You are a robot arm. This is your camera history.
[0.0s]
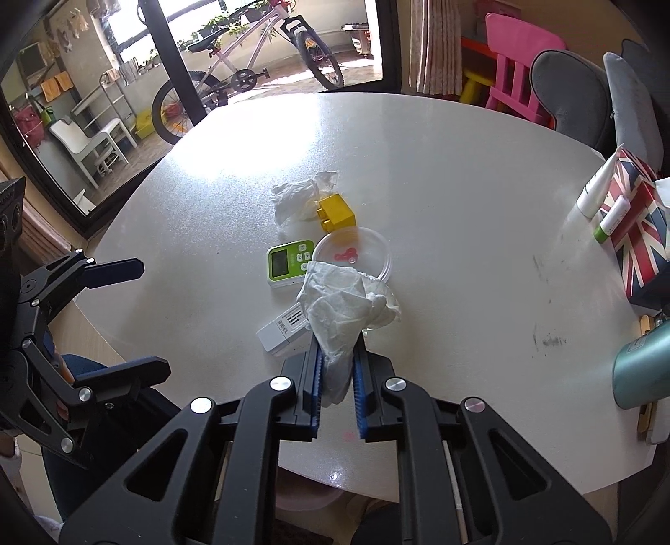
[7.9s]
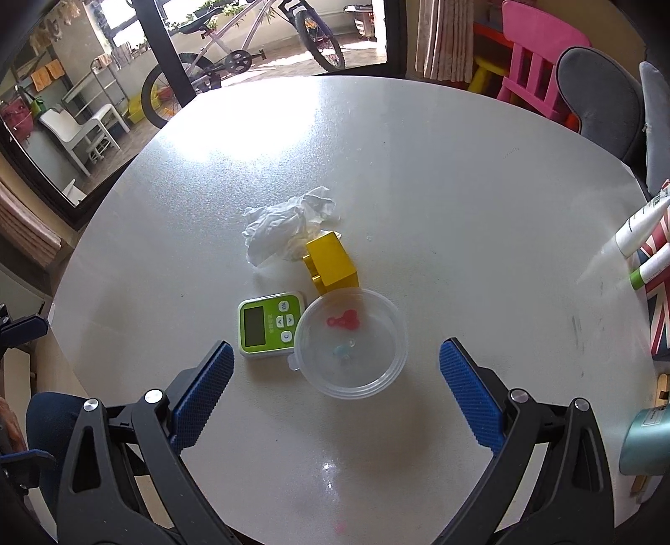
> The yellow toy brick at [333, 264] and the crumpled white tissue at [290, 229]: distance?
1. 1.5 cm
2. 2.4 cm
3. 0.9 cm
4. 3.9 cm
4.
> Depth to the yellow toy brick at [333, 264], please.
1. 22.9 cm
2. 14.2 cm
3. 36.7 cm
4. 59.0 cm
2.
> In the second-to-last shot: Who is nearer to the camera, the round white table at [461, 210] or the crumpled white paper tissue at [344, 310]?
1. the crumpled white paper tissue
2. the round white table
1.
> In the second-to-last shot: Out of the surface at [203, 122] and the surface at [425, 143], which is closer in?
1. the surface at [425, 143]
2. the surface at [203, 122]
1.
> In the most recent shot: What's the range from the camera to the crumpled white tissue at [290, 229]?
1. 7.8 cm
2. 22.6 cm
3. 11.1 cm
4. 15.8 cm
4.
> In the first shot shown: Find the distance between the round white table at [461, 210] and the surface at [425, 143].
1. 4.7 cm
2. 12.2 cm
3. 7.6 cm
2.
